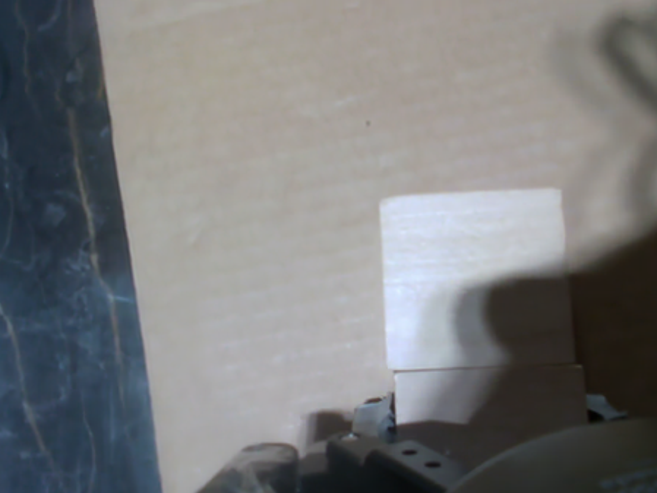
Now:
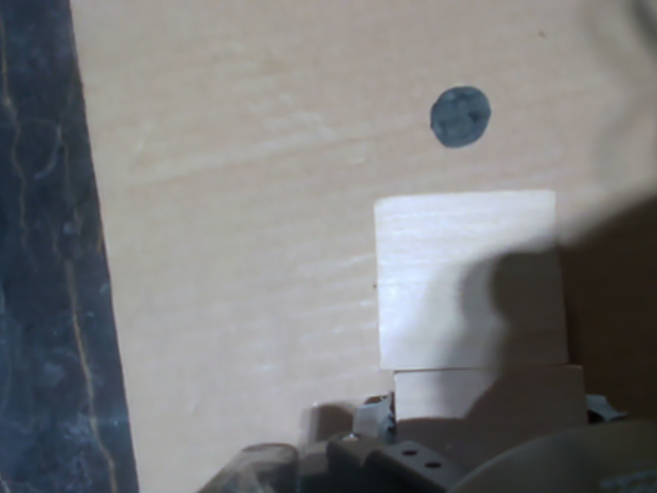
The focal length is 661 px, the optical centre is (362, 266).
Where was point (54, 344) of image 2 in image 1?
[56, 186]
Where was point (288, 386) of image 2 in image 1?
[285, 221]
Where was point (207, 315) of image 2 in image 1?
[205, 154]
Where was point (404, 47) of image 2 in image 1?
out of view
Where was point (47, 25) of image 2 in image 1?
out of view
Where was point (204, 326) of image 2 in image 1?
[202, 165]
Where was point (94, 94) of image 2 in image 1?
out of view
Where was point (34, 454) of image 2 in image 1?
[36, 289]
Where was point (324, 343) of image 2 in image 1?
[319, 179]
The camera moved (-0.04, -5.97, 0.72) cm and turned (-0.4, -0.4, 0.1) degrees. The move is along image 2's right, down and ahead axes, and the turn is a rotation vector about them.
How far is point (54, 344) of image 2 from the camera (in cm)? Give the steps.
In image 1: (56, 186)
Lens distortion: small
Corrected for the turn = (56, 186) rotated by (0.4, 0.4, -0.1) degrees = (61, 182)
Parallax in y = 182 - 344 = -162 px
Pixels from centre = 182 - 266 = -84 px
Depth = (focal length · move down - pixels from centre · move ahead) / parallax = (661 · (-5.97) - (-84) · 0.72) / (-162) = (-3946.17 - (-60.48)) / (-162) = -3885.69 / (-162) = 24.0 cm
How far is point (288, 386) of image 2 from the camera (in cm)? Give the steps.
In image 1: (285, 221)
Lens distortion: small
Corrected for the turn = (285, 221) rotated by (0.4, 0.4, -0.1) degrees = (290, 217)
Parallax in y = 217 - 386 = -169 px
Pixels from centre = 217 - 266 = -49 px
Depth = (focal length · move down - pixels from centre · move ahead) / parallax = (661 · (-5.97) - (-49) · 0.72) / (-169) = (-3946.17 - (-35.28)) / (-169) = -3910.89 / (-169) = 23.1 cm
